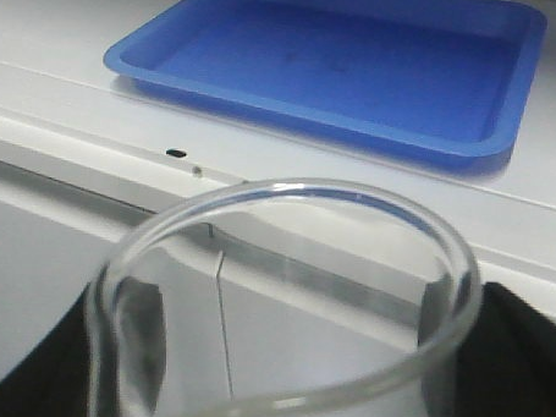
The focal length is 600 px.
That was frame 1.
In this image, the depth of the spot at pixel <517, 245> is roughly 0.365m.
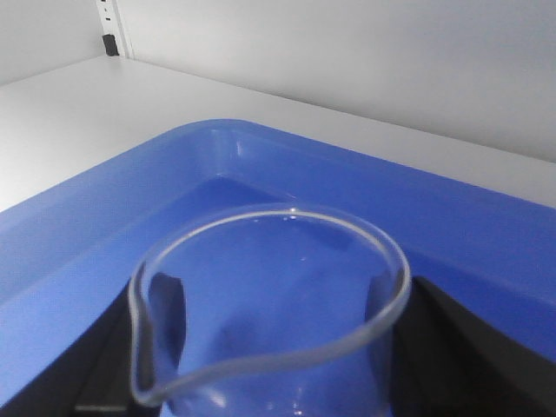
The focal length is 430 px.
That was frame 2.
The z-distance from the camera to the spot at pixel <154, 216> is 0.243m.
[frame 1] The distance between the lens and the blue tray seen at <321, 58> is 0.543m.
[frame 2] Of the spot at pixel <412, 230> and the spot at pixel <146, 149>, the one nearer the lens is the spot at pixel <412, 230>.
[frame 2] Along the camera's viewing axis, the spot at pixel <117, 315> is 0.087m out.
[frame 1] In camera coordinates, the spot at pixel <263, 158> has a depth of 0.435m.
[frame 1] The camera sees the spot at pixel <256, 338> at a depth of 0.421m.
